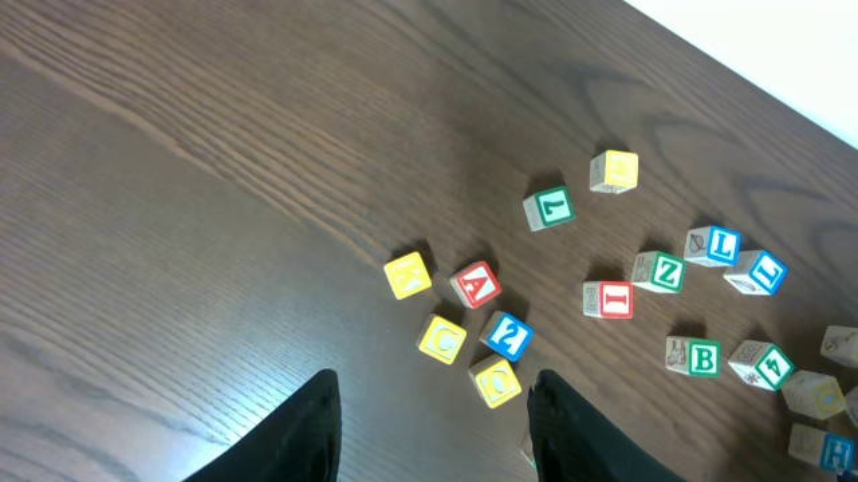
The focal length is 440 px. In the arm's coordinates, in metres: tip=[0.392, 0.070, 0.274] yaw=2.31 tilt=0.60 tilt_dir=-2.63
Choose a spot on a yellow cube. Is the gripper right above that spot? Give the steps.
Yellow cube: at (406, 272)
Going straight down, the gripper lands at: (381, 321)
Error right in the image ≈ 0.018 m
Error up in the image ≈ 0.040 m
Image right, in the arm's axes = (cos(yaw), sin(yaw)) = (cos(2.31), sin(2.31)) = (-0.674, 0.739)
Image up, in the arm's axes = (-sin(yaw), cos(yaw)) = (-0.739, -0.674)
Move = error right × image right + error up × image up = 0.018 × (-0.674, 0.739) + 0.040 × (-0.739, -0.674) = (-0.042, -0.014) m
New position = tip + move = (0.392, 0.070) + (-0.042, -0.014) = (0.350, 0.056) m
Distance to move = √((-0.042)² + (-0.014)²) = 0.044 m
Lined up (within 0.02 m)? 0.044 ≥ 0.02, so no
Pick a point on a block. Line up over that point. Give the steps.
Block: at (755, 276)
Going straight down, the gripper lands at: (381, 321)
Error right in the image ≈ 0.330 m
Error up in the image ≈ 0.040 m
Image right, in the arm's axes = (cos(yaw), sin(yaw)) = (cos(2.31), sin(2.31)) = (-0.674, 0.739)
Image up, in the arm's axes = (-sin(yaw), cos(yaw)) = (-0.739, -0.674)
Move = error right × image right + error up × image up = 0.330 × (-0.674, 0.739) + 0.040 × (-0.739, -0.674) = (-0.252, 0.217) m
New position = tip + move = (0.392, 0.070) + (-0.252, 0.217) = (0.140, 0.287) m
Distance to move = √((-0.252)² + 0.217²) = 0.333 m
Lined up before moving (within 0.02 m)? 0.333 ≥ 0.02, so no
